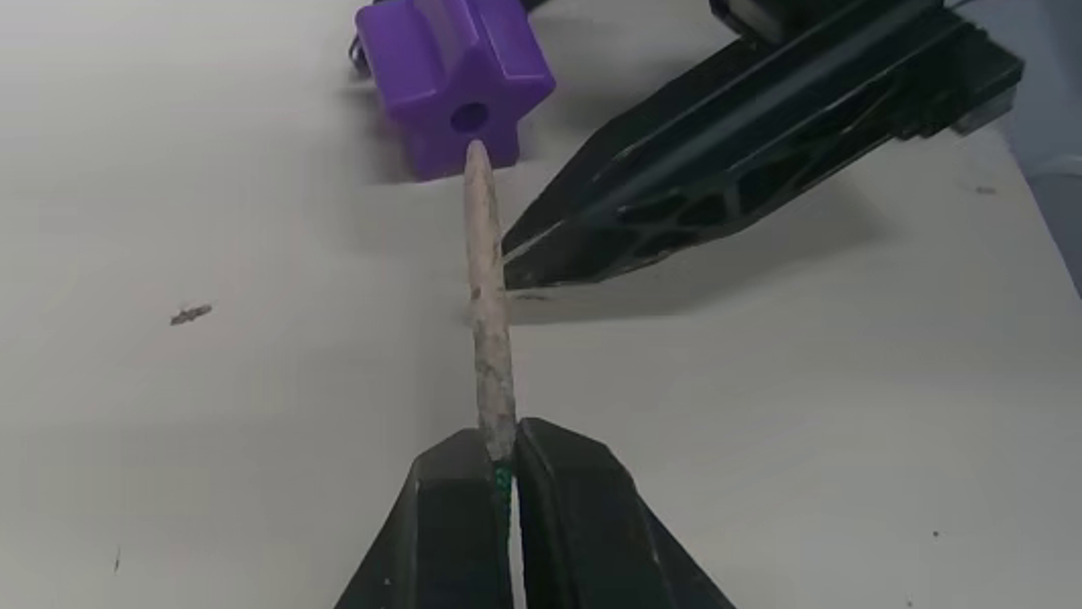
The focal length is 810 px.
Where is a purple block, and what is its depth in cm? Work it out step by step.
Pixel: (455, 56)
Edge pixels: (379, 95), (531, 31)
Size in the image = sqrt((531 - 379)**2 + (95 - 31)**2) = 165 px
Real size ~ 3.0 cm
Distance from the camera = focal length * real size / size in the image = 810 * 3.0 / 165 = 14.7 cm
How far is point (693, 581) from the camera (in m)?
0.069
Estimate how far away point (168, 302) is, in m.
0.147
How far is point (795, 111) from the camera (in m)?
0.110
